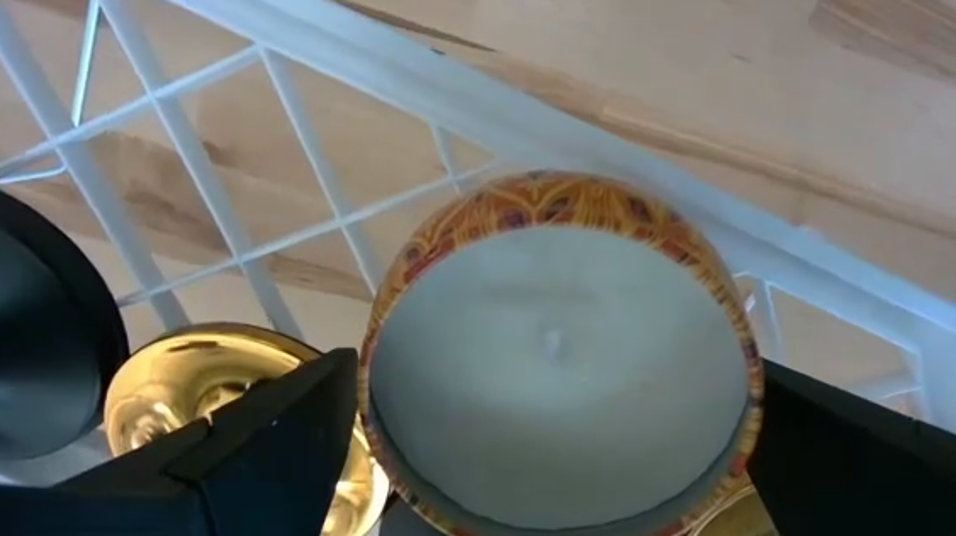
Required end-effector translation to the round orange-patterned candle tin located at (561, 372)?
To touch the round orange-patterned candle tin, the robot must shift its gripper 1 mm to the right, 11 mm up and 19 mm back.
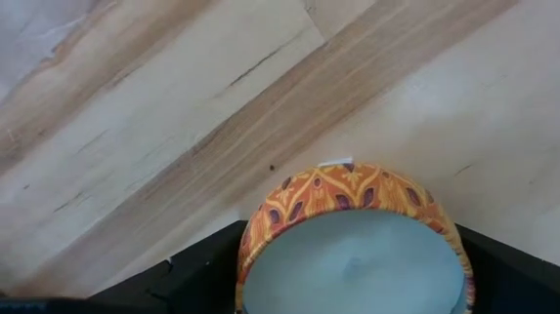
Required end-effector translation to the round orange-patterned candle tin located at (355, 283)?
To touch the round orange-patterned candle tin, the robot must shift its gripper 1 mm to the right, 2 mm down and 24 mm back.
